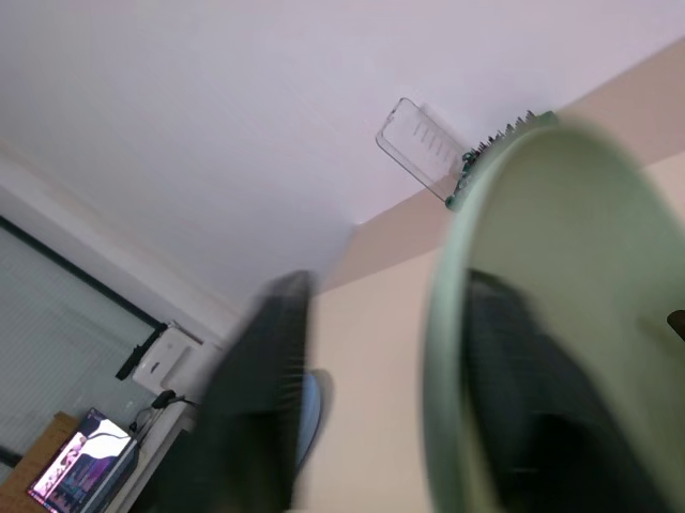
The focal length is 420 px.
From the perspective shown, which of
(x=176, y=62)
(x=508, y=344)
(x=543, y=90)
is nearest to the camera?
(x=508, y=344)

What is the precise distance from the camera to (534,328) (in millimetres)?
72

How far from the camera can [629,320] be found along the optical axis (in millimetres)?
154

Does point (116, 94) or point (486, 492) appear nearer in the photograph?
point (486, 492)

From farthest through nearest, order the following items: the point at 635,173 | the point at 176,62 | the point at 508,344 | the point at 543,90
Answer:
the point at 176,62 → the point at 543,90 → the point at 635,173 → the point at 508,344

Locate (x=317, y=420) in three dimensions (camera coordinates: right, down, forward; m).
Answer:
(-0.027, 0.211, 0.544)

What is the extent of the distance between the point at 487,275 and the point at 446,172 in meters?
0.635

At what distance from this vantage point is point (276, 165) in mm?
889

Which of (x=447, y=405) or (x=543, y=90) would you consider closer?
(x=447, y=405)

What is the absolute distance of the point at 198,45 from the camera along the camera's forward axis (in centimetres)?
76.1

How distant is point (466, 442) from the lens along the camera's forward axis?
0.074m

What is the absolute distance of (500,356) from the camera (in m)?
0.068

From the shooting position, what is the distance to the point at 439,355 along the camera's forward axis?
0.079m

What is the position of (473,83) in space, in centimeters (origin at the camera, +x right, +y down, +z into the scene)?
(19.4, -24.9, 60.3)

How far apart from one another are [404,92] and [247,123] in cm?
33.1

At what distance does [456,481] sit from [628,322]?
118 mm

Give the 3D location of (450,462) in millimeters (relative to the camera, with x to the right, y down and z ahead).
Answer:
(20, 37, 75)

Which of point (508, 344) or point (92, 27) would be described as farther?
point (92, 27)

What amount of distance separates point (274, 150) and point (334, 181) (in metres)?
0.137

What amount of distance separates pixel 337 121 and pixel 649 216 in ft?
2.106

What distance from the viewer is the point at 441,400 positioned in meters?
0.077

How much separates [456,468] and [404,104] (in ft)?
2.168

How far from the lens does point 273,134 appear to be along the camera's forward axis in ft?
2.729
